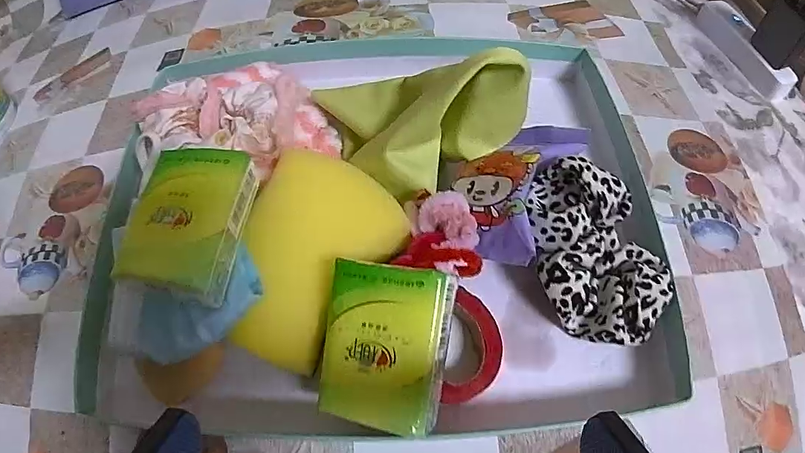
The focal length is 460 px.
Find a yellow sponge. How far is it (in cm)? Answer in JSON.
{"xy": [316, 238], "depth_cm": 19.1}
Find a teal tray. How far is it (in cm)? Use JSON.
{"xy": [639, 178], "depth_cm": 21.7}
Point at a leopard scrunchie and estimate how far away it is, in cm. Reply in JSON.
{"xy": [598, 260], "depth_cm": 20.6}
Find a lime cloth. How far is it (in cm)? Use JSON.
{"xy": [438, 119], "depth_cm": 20.0}
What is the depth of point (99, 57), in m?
0.330
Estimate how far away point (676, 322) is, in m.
0.188
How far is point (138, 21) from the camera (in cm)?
34.7
